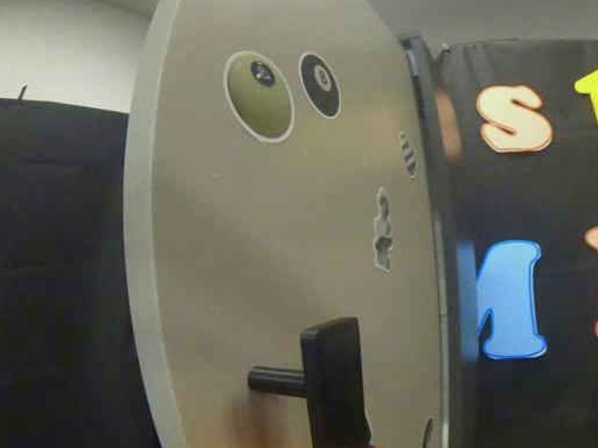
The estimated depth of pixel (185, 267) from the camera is 11 centimetres.
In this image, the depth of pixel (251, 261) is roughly 14 centimetres.
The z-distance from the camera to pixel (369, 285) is 22 centimetres.
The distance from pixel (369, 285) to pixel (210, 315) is 13 centimetres.
